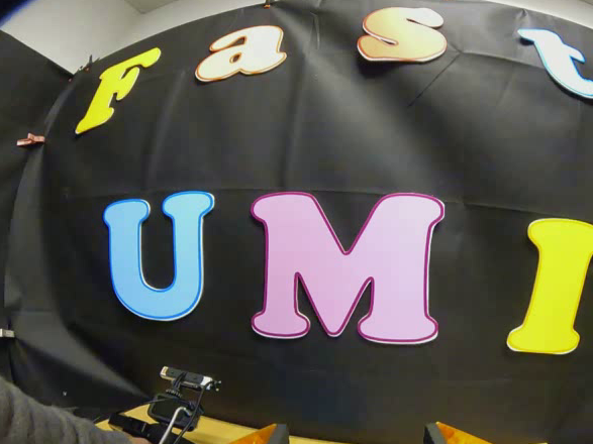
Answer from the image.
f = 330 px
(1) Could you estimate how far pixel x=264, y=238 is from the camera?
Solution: 0.637 meters
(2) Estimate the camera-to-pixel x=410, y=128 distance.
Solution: 0.599 meters
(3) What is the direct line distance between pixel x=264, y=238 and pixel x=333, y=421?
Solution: 0.485 meters
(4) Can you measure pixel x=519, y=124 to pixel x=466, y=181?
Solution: 0.205 meters
